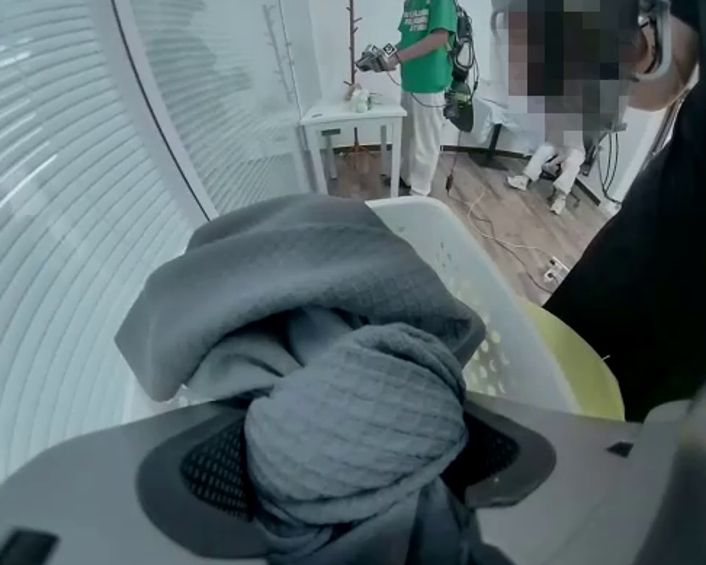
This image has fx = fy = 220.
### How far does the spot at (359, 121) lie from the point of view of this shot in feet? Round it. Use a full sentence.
The distance from the camera to the spot at (359, 121) comes out to 3 ft.

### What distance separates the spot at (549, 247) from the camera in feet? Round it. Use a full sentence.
From where the picture was taken, the spot at (549, 247) is about 5 ft away.

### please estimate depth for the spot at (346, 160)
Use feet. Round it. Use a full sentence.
In camera coordinates, the spot at (346, 160) has a depth of 8 ft.

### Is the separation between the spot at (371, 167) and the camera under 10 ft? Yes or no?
yes

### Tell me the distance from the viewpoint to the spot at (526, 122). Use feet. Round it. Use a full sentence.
The spot at (526, 122) has a depth from the camera of 5 ft.

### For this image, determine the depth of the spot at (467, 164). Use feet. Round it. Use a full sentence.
The camera sees the spot at (467, 164) at a depth of 7 ft.

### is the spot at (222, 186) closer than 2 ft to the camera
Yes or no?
yes

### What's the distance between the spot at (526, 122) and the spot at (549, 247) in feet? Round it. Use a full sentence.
The real-world distance between the spot at (526, 122) and the spot at (549, 247) is approximately 5 ft.

